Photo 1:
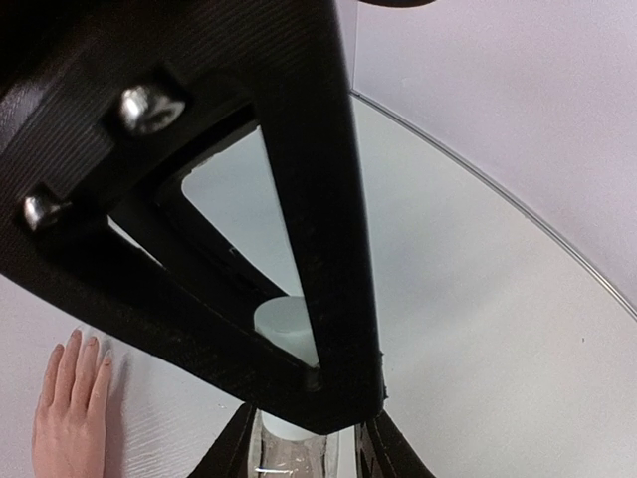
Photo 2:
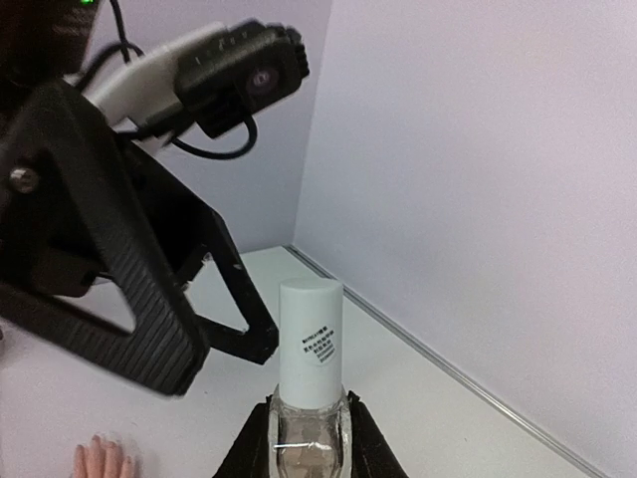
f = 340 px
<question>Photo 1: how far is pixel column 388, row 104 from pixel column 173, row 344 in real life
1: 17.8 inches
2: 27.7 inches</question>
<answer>2</answer>
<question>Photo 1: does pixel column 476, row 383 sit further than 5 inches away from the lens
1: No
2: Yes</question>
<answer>2</answer>
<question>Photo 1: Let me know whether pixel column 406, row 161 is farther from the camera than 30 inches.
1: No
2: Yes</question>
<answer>1</answer>
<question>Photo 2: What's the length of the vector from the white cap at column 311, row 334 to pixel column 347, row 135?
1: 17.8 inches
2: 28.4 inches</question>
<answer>2</answer>
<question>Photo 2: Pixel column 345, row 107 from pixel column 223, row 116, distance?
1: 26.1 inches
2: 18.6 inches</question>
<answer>1</answer>
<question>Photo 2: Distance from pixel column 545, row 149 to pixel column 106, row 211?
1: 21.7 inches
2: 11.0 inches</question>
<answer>1</answer>
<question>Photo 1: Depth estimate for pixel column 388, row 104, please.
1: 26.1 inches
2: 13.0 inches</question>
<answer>1</answer>
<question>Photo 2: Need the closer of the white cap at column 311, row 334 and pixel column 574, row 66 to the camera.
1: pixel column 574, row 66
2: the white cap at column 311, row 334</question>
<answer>2</answer>
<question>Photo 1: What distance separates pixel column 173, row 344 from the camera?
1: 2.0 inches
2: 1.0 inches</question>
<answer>1</answer>
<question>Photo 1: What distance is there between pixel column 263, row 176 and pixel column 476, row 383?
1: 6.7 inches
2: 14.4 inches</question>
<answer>2</answer>
